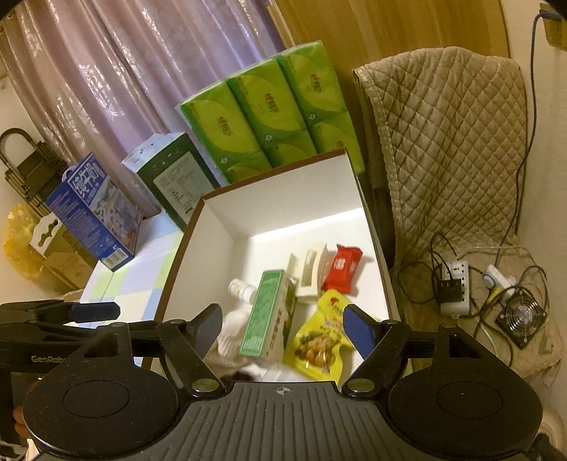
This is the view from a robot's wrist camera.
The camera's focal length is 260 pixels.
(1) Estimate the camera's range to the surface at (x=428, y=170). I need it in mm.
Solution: Along the camera's viewing axis, the surface at (x=428, y=170) is 483 millimetres out.
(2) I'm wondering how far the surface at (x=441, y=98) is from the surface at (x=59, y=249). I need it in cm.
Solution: The distance separating the surface at (x=59, y=249) and the surface at (x=441, y=98) is roughly 159.4 centimetres.
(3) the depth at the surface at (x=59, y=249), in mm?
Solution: The surface at (x=59, y=249) is at a depth of 998 millimetres.
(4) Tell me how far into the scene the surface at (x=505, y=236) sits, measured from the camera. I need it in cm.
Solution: The surface at (x=505, y=236) sits 51.7 centimetres from the camera.
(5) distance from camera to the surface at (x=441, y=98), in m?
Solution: The z-distance from the camera to the surface at (x=441, y=98) is 0.389 metres.
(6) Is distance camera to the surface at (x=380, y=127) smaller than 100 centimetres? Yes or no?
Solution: yes
